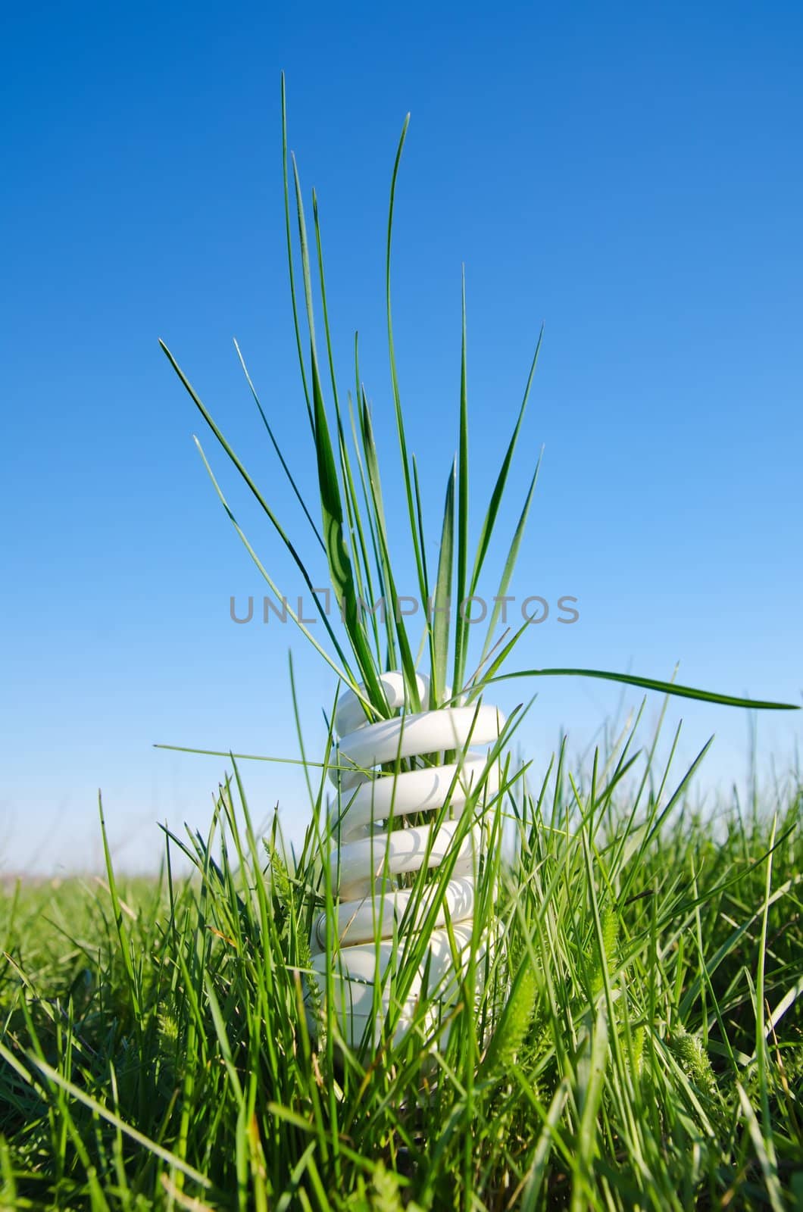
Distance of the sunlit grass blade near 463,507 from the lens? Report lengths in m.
Its depth is about 0.343 m.
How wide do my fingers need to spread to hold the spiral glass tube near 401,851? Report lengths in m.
I'd say 0.043 m.
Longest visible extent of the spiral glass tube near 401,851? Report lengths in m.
It's 0.102 m long.
